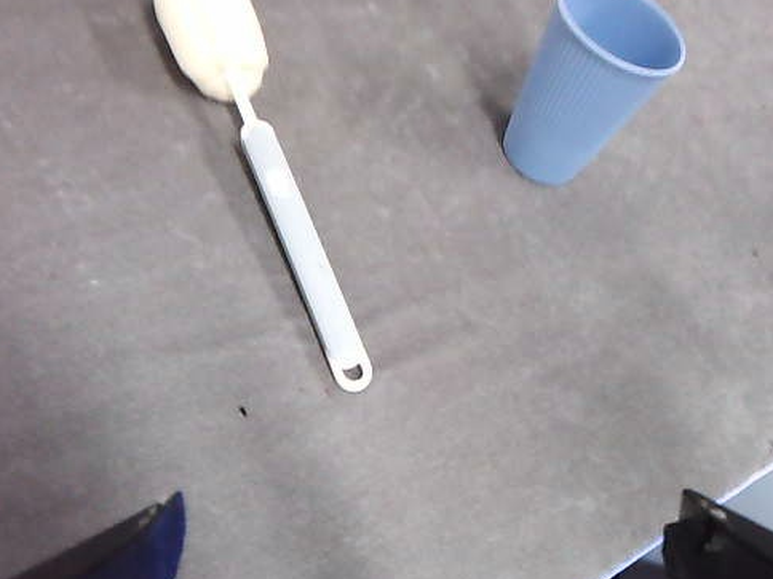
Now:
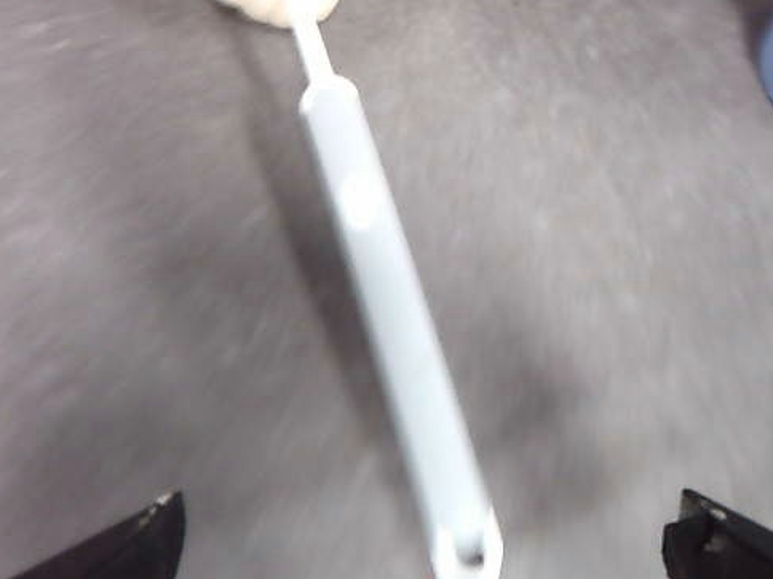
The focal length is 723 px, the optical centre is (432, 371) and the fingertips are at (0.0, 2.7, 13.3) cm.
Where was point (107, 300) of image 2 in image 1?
[119, 232]
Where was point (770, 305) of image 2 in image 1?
[517, 263]
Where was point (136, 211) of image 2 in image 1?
[135, 187]
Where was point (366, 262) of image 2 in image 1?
[284, 213]
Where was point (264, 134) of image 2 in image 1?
[212, 154]
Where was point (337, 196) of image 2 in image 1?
[264, 179]
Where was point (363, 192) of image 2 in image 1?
[280, 178]
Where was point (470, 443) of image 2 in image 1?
[349, 314]
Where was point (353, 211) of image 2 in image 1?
[274, 187]
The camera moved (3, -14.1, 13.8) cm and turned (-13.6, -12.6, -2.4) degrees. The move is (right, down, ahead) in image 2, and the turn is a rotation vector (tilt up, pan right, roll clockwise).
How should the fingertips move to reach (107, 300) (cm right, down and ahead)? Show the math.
Match in image 1: (119, 232)
Lens distortion: small
Without the rotation = (119, 232) rotated by (13.6, 12.6, 2.4) degrees = (288, 48)
Shift in y = 48 - 300 = -252 px
Pixels from centre = 48 - 371 = -323 px
Depth = (focal length × move down - pixels from centre × move ahead) / shift = (723 × (-14.1) - (-323) × 13.8) / (-252) = (-10194.3 - (-4457.4)) / (-252) = -5736.9 / (-252) = 22.8 cm
Right of the camera ≈ -10.1 cm
Down from the camera ≈ -2.2 cm
Offset = (right, down, depth) - fingertips = (-10.1, -2.2, 22.8) - (0.0, 2.7, 13.3) = (-10.1, -4.9, 9.5) cm
Would closing now pinch that exact spot? no
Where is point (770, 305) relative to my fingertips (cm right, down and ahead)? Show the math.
Match in image 1: (517, 263)
Lens distortion: small
Without the rotation = (517, 263) rotated by (13.6, 12.6, 2.4) degrees = (707, 73)
Shift in y = 73 - 305 = -232 px
Pixels from centre = 73 - 371 = -298 px
Depth = (focal length × move down - pixels from centre × move ahead) / shift = (723 × (-14.1) - (-298) × 13.8) / (-232) = (-10194.3 - (-4112.4)) / (-232) = -6081.9 / (-232) = 26.2 cm
Right of the camera = (x - centre x) × depth / focal length = (770 - 432) × 26.2 / 723 = 12.2 cm
Down from the camera = (y - centre y) × depth / focal length = (305 - 371) × 26.2 / 723 = -2.4 cm
Offset = (right, down, depth) - fingertips = (12.2, -2.4, 26.2) - (0.0, 2.7, 13.3) = (12.2, -5.1, 12.9) cm
Would closing now pinch that exact spot? no
